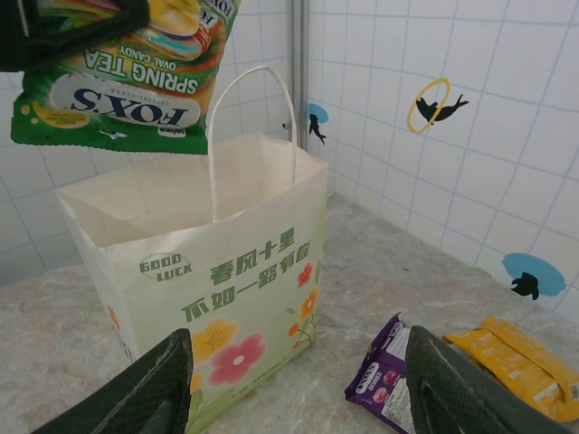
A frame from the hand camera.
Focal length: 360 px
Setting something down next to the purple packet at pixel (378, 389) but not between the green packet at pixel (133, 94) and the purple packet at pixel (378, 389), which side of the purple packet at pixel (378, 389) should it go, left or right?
right

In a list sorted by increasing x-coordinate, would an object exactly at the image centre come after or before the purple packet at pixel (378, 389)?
before

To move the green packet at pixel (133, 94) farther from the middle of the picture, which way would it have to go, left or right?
left

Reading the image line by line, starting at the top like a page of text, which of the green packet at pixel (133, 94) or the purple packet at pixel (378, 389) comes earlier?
the green packet

